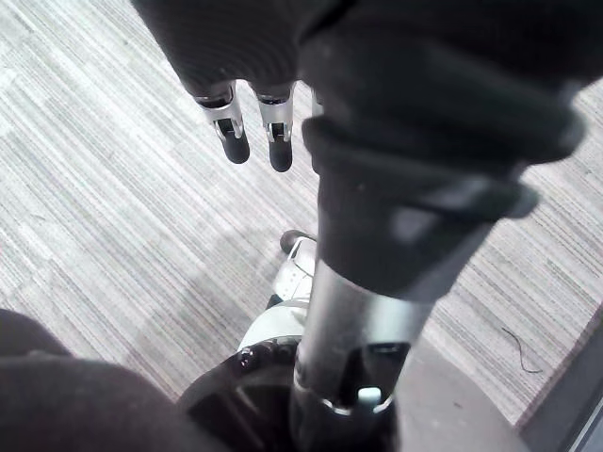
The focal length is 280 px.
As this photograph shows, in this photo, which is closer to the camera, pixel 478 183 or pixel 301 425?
pixel 478 183

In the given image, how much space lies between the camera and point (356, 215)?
0.225ft

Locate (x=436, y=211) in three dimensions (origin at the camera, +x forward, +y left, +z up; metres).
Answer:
(0.062, -0.028, 0.005)

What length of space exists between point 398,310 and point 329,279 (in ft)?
0.066

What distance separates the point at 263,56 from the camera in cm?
8.4

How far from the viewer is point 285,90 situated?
0.131 meters

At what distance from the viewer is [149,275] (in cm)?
61.0

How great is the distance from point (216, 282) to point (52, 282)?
1.137 feet

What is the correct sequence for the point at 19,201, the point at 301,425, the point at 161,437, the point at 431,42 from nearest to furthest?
the point at 431,42 → the point at 161,437 → the point at 301,425 → the point at 19,201

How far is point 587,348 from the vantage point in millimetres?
577

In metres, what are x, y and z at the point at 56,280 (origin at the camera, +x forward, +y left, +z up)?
(0.605, 0.539, -0.096)

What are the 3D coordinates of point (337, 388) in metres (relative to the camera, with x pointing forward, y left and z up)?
(0.088, -0.009, -0.047)

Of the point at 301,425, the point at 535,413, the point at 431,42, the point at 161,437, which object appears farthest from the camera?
the point at 535,413

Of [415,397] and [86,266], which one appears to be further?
[86,266]

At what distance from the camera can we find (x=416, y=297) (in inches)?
2.92

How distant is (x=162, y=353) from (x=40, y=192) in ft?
1.494

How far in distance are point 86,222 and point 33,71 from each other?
16.49 inches

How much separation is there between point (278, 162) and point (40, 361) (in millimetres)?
166

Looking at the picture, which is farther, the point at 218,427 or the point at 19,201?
the point at 19,201

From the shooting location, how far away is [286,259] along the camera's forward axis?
2.040 feet

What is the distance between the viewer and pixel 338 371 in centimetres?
8.6

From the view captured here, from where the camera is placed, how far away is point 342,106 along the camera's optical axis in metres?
0.063
